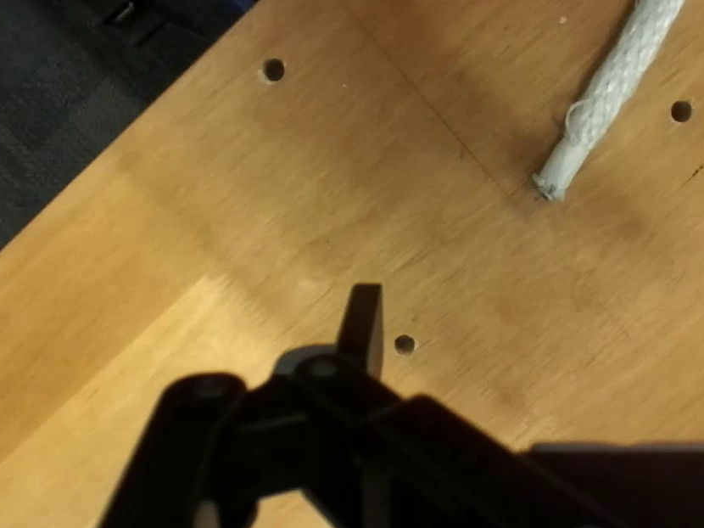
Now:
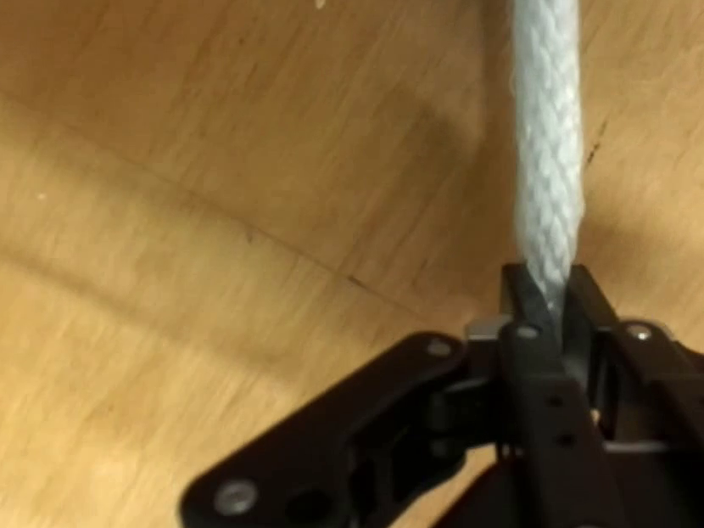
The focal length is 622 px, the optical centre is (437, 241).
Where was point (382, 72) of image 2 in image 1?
[584, 76]
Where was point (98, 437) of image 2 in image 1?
[311, 258]
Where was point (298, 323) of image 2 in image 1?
[471, 223]
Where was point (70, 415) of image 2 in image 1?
[299, 237]
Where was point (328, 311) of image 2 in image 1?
[493, 220]
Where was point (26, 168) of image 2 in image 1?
[342, 65]
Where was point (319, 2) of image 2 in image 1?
[562, 19]
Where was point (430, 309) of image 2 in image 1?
[559, 241]
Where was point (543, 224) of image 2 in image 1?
moved
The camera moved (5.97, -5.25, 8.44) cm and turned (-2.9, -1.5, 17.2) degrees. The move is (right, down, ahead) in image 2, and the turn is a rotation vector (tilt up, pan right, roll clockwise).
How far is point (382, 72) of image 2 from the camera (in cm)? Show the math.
In image 1: (584, 76)
Lens distortion: small
Without the rotation = (584, 76) rotated by (2.9, 1.5, -17.2) degrees = (542, 2)
Parallax in x = 542 - 382 = 160 px
Pixels from centre = 542 - 437 = 105 px
Depth = (focal length * move right - pixels from centre * move ahead) / parallax = (622 * 5.97 - 105 * 8.44) / 160 = (3713.34 - 886.2) / 160 = 2827.14 / 160 = 17.7 cm
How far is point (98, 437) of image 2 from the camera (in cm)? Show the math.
In image 1: (311, 258)
Lens distortion: small
Without the rotation = (311, 258) rotated by (2.9, 1.5, -17.2) degrees = (334, 261)
Parallax in x = 334 - 98 = 236 px
Pixels from centre = 334 - 437 = -103 px
Depth = (focal length * move right - pixels from centre * move ahead) / parallax = (622 * 5.97 - (-103) * 8.44) / 236 = (3713.34 - (-869.32)) / 236 = 4582.66 / 236 = 19.4 cm
